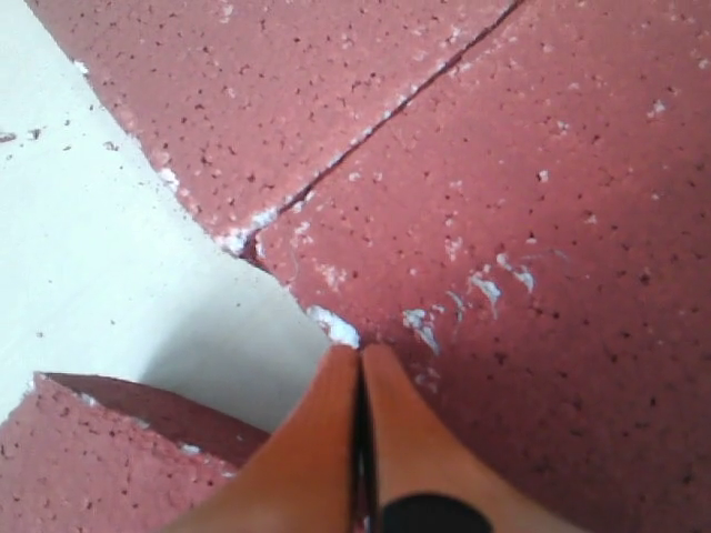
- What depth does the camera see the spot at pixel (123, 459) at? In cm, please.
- It's 13.1 cm away.
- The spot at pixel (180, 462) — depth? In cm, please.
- 12.8 cm from the camera.
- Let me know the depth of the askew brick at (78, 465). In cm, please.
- Roughly 13.3 cm from the viewpoint.
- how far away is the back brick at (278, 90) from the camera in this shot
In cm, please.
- Roughly 14.8 cm from the viewpoint.
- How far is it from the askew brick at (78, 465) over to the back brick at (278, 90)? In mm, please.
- I get 106 mm.
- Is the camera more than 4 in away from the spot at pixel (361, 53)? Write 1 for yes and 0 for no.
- 1
